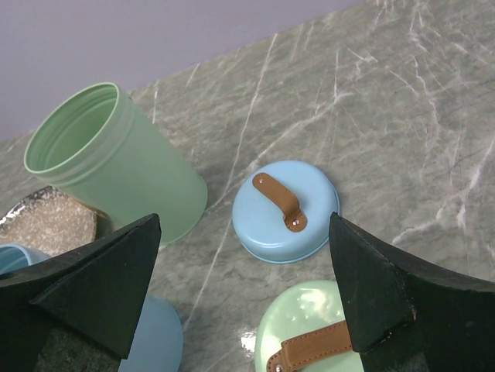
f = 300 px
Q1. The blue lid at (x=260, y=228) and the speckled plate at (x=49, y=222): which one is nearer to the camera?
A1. the blue lid

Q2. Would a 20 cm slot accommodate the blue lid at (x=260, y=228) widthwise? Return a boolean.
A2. true

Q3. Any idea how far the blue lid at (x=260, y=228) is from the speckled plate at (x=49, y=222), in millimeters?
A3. 358 mm

